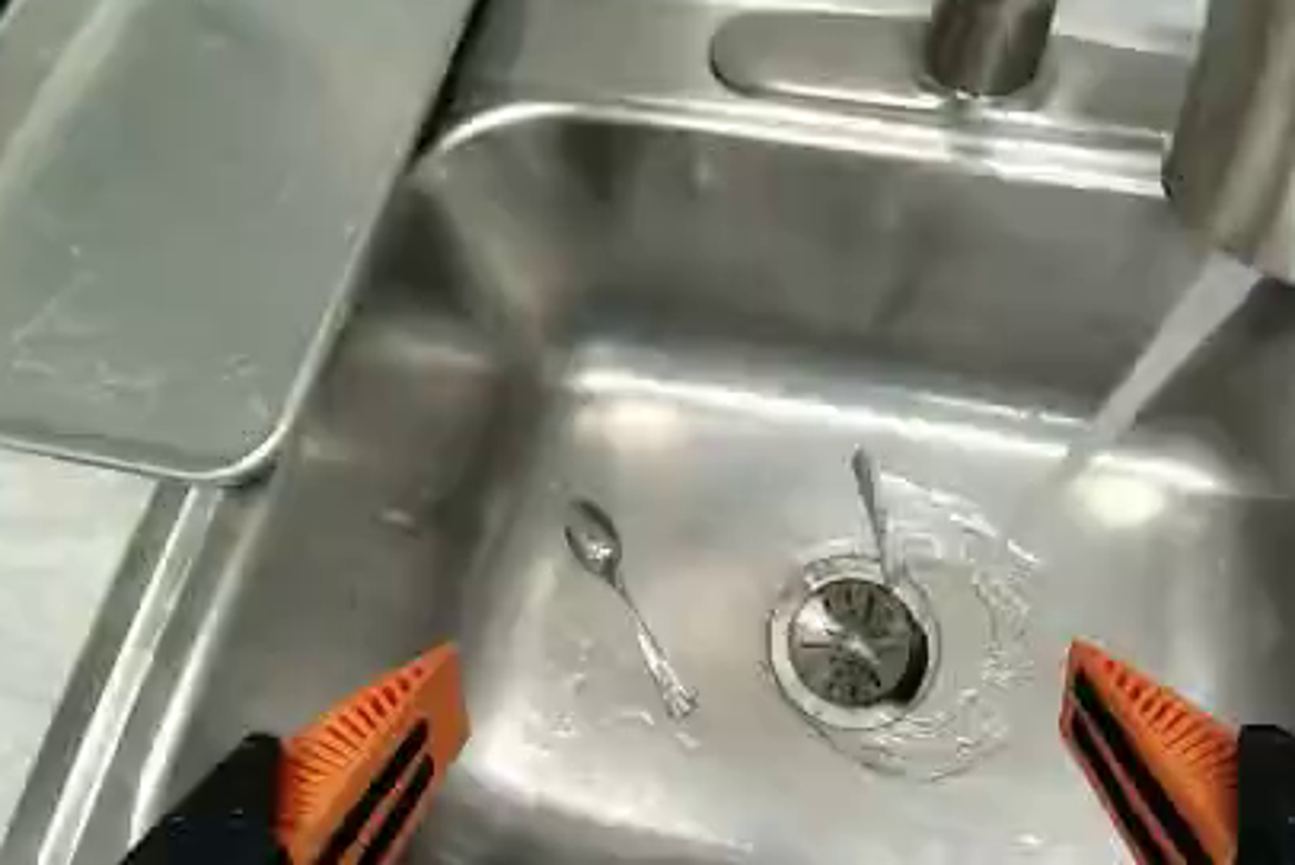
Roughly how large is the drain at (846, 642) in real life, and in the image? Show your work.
True size ~ 10.7 cm
Opposite edges: (779, 600), (919, 689)
Size in the image = sqrt((919 - 779)**2 + (689 - 600)**2) = 166 px
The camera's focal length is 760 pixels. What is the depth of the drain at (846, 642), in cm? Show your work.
Distance = focal length * true size / size in the image = 760 * 10.7 / 166 = 49.0 cm
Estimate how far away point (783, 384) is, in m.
0.53
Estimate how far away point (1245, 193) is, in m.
0.15
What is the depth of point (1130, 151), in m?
0.35
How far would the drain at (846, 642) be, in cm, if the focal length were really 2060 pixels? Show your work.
Distance = focal length * true size / size in the image = 2060 * 10.7 / 166 = 132.8 cm
